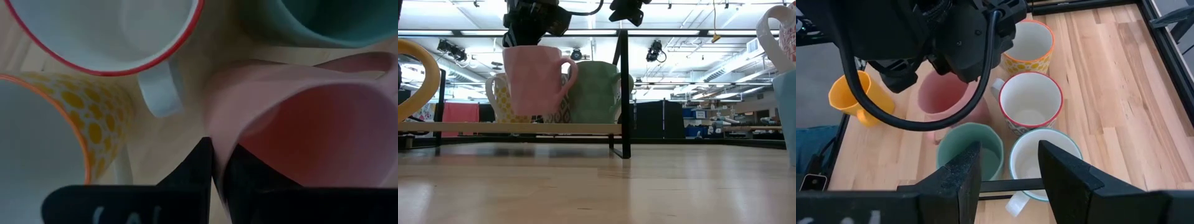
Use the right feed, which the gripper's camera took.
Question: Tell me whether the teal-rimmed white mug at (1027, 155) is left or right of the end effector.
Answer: I'd say right.

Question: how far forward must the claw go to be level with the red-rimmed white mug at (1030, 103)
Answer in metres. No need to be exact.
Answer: About 0.24 m.

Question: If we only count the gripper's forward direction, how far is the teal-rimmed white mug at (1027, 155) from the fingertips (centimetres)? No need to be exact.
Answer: Approximately 12 cm.

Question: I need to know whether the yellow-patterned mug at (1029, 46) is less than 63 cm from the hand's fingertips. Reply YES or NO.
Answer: YES

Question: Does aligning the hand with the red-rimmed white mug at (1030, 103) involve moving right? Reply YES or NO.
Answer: YES

